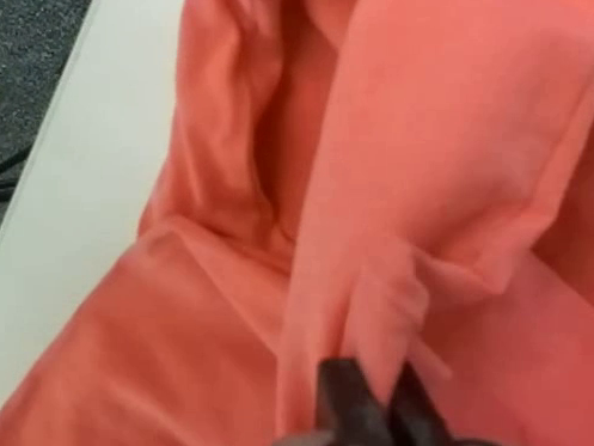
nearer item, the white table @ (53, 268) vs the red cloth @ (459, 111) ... the red cloth
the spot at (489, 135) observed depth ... 7.2 inches
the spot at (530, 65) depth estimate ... 7.2 inches
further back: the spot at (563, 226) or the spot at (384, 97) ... the spot at (563, 226)
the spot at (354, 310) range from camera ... 6.7 inches
